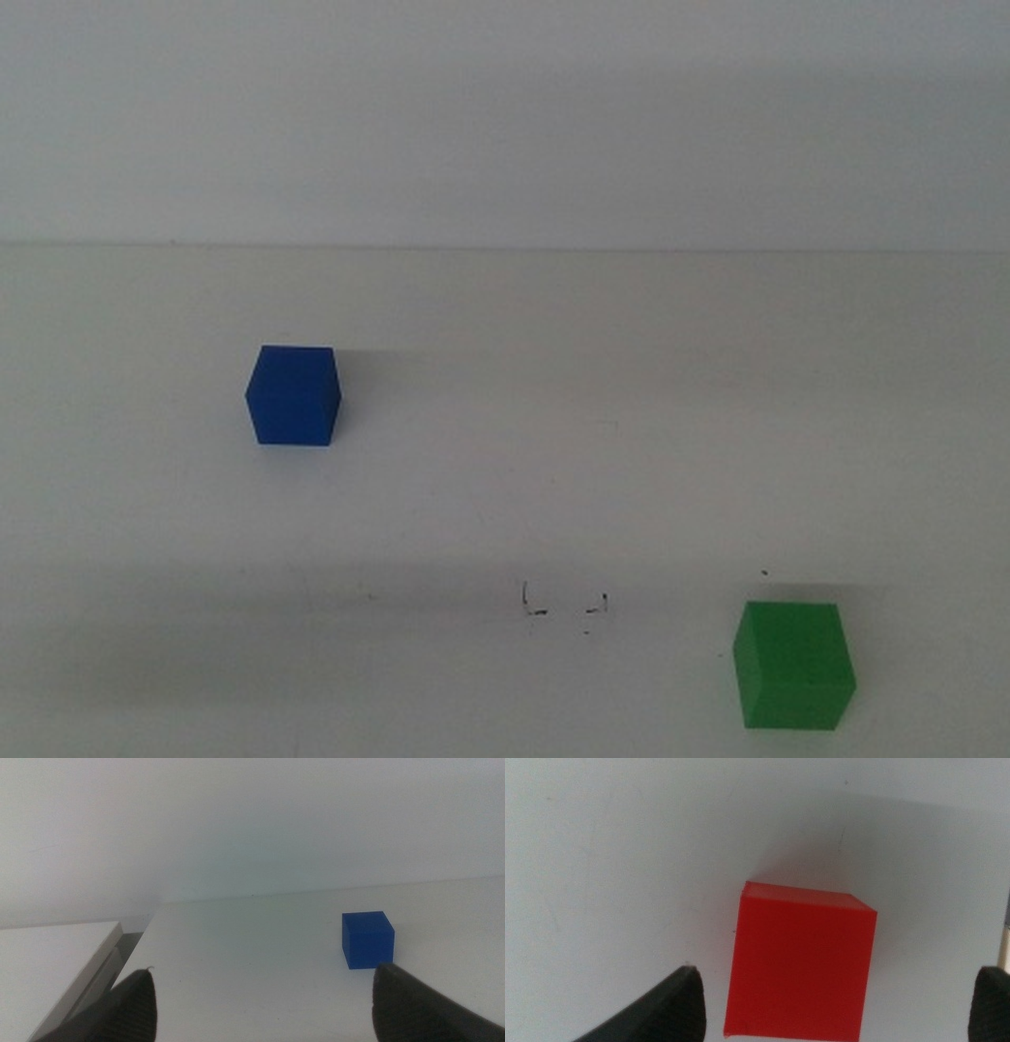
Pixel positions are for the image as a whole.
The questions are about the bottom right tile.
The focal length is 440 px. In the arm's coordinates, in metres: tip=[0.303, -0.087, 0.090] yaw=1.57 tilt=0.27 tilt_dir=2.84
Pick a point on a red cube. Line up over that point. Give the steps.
Red cube: at (799, 960)
Spot straight below the gripper: (827, 967)
Offset right in the picture: about -0.010 m
Offset up in the picture: about 0.003 m
Picture right, in the arm's axes = (cos(yaw), sin(yaw)) = (cos(1.57), sin(1.57)) = (0.001, 1.000)
Picture up, in the arm's axes = (-sin(yaw), cos(yaw)) = (-1.000, 0.001)
Move = offset right * picture right + offset up * picture up = -0.010 * (0.001, 1.000) + 0.003 * (-1.000, 0.001) = (-0.003, -0.010) m
New position = tip + move = (0.303, -0.087) + (-0.003, -0.010) = (0.300, -0.097) m
Distance to move = sqrt((-0.003)^2 + (-0.010)^2) = 0.010 m
Lined up before the move (within 0.02 m)? 0.010 < 0.02, so yes
